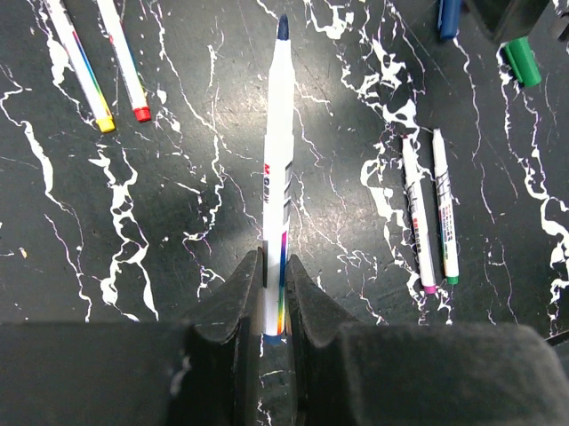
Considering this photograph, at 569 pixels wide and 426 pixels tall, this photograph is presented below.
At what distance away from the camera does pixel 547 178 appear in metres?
0.296

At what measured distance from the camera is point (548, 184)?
297 mm

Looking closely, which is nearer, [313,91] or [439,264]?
[313,91]

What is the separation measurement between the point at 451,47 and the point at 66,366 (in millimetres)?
313

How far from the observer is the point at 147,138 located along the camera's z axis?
243 mm

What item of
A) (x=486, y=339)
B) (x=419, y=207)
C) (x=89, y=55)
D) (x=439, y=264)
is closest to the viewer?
(x=486, y=339)

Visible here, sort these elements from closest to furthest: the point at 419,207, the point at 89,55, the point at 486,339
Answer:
the point at 486,339 < the point at 89,55 < the point at 419,207

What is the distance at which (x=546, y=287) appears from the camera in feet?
1.031

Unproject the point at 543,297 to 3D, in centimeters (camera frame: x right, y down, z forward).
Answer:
(24.3, 7.6, 31.6)

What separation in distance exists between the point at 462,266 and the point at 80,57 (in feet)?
1.081

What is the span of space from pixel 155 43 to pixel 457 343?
0.259 m

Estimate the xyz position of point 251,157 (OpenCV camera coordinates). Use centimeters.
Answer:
(-2.0, -4.2, 25.6)

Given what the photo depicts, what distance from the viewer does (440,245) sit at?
29.2 cm

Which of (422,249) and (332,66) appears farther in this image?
(422,249)

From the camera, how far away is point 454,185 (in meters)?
0.284

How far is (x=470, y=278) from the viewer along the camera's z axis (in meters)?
0.301

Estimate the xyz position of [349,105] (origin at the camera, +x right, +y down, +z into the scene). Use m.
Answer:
(0.054, -0.082, 0.261)

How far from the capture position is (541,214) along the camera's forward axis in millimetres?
301

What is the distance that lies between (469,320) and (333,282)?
13.4 centimetres

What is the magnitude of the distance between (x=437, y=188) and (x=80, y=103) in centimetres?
26.9

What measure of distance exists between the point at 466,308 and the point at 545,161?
0.468 feet

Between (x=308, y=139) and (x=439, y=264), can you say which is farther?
(x=439, y=264)

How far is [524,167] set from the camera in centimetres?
29.1
